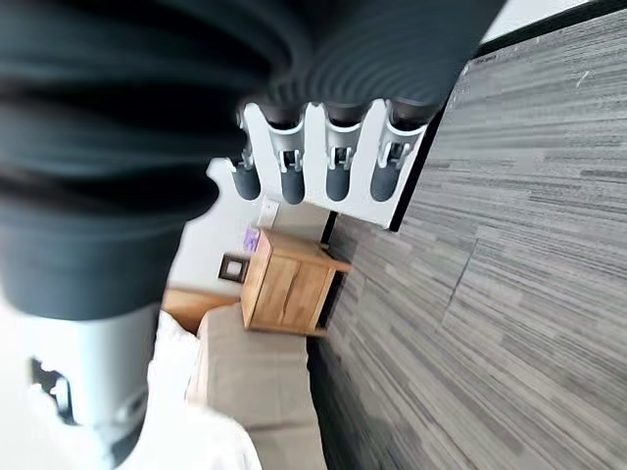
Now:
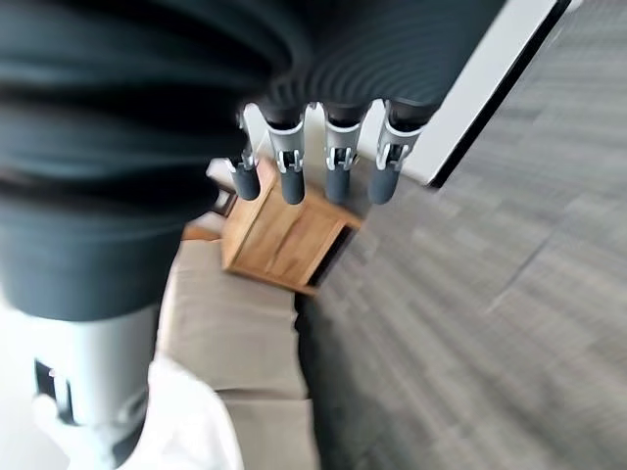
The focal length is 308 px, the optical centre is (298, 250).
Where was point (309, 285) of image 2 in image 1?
[318, 328]
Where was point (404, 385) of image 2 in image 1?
[396, 399]
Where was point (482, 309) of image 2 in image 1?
[437, 325]
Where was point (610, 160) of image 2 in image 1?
[496, 196]
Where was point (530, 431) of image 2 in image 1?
[479, 416]
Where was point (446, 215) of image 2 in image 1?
[403, 253]
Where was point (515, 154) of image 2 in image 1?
[439, 198]
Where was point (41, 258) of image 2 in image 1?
on the gripper
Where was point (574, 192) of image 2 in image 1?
[478, 224]
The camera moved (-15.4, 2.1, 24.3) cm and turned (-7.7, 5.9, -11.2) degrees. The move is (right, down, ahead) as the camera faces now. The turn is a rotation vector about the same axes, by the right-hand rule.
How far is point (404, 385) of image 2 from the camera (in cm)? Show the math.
Same point in image 1: (396, 399)
Lens distortion: small
Without the rotation = (396, 399) rotated by (7.7, -5.9, 11.2) degrees = (334, 360)
Shift in x = 334 - 404 = -70 px
Pixels from centre = 334 - 298 = 36 px
Depth = (focal length * move right - pixels from centre * move ahead) / shift = (308 * (-15.4) - 36 * 24.3) / (-70) = (-4743.2 - 874.8) / (-70) = -5618 / (-70) = 80.3 cm
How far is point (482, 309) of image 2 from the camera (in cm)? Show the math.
Same point in image 1: (437, 325)
Lens distortion: small
Without the rotation = (437, 325) rotated by (7.7, -5.9, 11.2) degrees = (385, 301)
Shift in x = 385 - 482 = -97 px
Pixels from centre = 385 - 298 = 87 px
Depth = (focal length * move right - pixels from centre * move ahead) / shift = (308 * (-15.4) - 87 * 24.3) / (-97) = (-4743.2 - 2114.1) / (-97) = -6857.3 / (-97) = 70.7 cm
